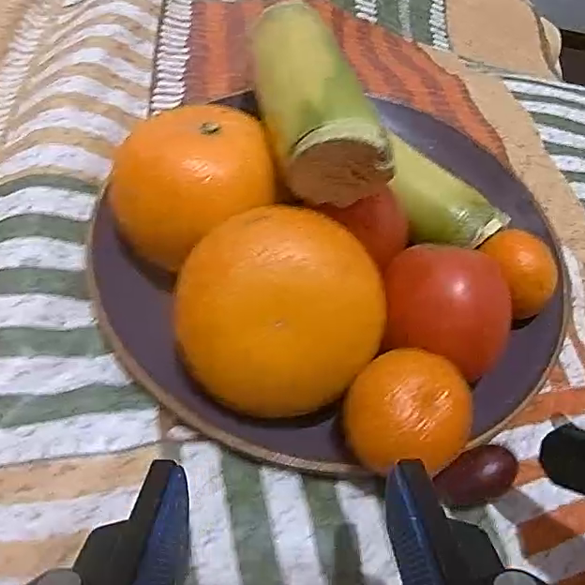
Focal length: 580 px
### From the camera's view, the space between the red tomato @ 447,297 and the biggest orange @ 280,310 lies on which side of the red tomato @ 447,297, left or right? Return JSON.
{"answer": "left"}

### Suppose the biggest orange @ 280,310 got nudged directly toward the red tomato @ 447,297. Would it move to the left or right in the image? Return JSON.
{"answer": "right"}

